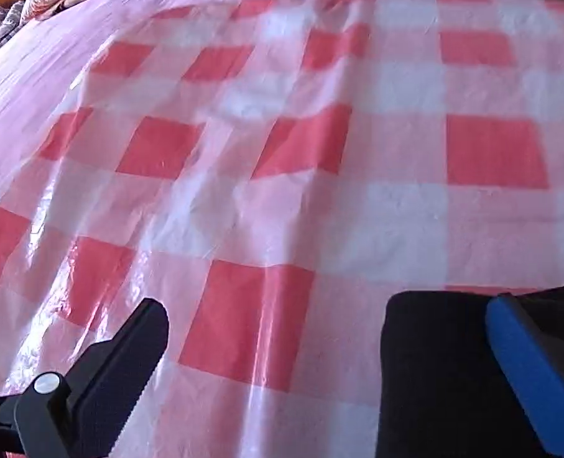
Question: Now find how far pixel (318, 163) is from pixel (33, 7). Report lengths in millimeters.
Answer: Roughly 1623 millimetres

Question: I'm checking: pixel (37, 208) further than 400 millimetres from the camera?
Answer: No

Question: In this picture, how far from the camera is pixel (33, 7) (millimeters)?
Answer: Roughly 1119 millimetres

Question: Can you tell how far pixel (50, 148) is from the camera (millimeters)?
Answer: Roughly 282 millimetres

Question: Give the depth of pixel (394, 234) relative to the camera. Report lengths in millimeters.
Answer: Roughly 170 millimetres

